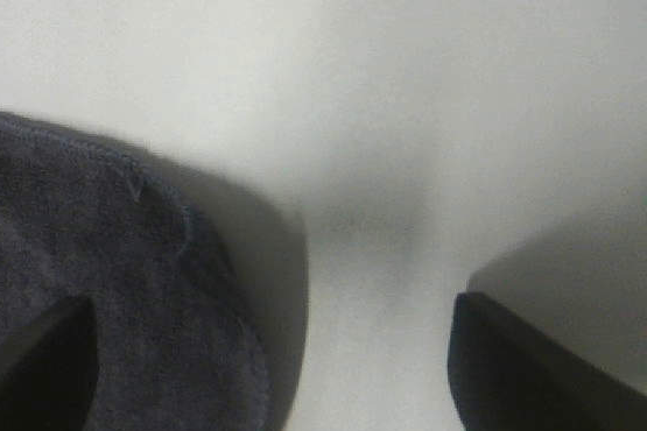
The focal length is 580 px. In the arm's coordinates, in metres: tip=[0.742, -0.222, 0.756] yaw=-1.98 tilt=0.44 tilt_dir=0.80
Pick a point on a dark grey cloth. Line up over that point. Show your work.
Dark grey cloth: pixel (23, 216)
Where the gripper would land: (312, 294)
Error right in the image ≈ -0.093 m
Error up in the image ≈ 0.009 m
Image right, in the arm's axes = (cos(yaw), sin(yaw)) = (cos(-1.98), sin(-1.98)) = (-0.398, -0.917)
Image up, in the arm's axes = (-sin(yaw), cos(yaw)) = (0.917, -0.398)
Move = error right × image right + error up × image up = -0.093 × (-0.398, -0.917) + 0.009 × (0.917, -0.398) = (0.045, 0.082) m
Target = tip + move = (0.742, -0.222) + (0.045, 0.082) = (0.787, -0.140) m
Distance to move = √(0.045² + 0.082²) = 0.094 m
Lined up already (within 0.02 m)? 0.094 ≥ 0.02, so no
